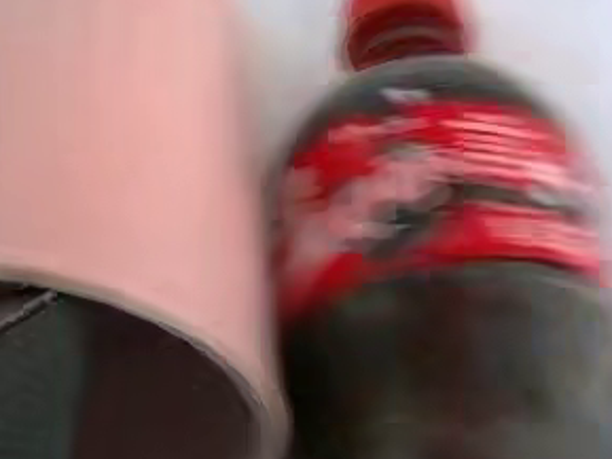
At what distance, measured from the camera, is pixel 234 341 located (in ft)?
0.354

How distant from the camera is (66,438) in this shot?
8.8 cm

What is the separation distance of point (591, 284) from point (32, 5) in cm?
9.5

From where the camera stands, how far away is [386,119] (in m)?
0.142

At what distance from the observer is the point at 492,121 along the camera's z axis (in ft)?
0.461

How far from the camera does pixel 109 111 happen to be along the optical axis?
0.117 meters

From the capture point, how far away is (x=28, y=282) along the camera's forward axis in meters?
0.095

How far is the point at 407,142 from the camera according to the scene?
137 mm

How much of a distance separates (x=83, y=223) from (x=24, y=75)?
2.8 centimetres

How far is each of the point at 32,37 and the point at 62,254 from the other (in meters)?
0.043

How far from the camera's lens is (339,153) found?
0.463 feet

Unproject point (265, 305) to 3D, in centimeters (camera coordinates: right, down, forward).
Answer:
(-0.6, 1.2, 12.7)

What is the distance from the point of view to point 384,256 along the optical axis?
0.406ft

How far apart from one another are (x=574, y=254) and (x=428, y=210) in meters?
0.024

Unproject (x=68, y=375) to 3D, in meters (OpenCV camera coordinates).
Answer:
(-0.025, 0.016, 0.089)

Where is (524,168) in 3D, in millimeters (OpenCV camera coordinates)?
(35, -10, 135)

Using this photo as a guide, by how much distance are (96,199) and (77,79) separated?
2.4cm
